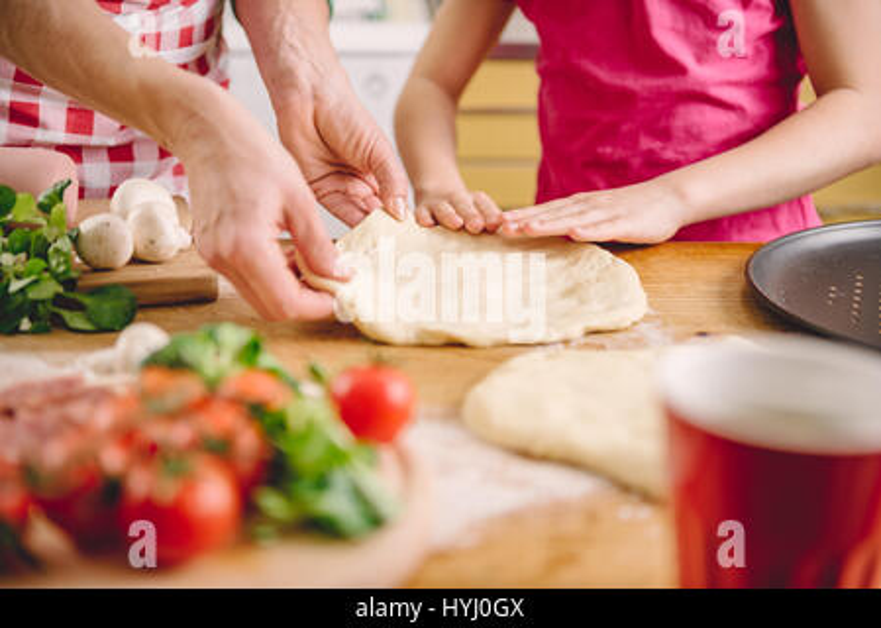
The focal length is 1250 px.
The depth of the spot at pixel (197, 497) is 24.0in.
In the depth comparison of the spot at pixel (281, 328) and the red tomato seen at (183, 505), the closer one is the red tomato seen at (183, 505).
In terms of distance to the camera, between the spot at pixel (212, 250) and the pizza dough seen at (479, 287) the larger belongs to the pizza dough seen at (479, 287).
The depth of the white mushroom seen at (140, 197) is 38.9in.
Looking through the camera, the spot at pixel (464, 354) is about 34.7in away.
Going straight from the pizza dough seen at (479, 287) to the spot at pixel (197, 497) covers 15.8in.
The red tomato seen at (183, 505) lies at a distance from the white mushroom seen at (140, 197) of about 17.4in.
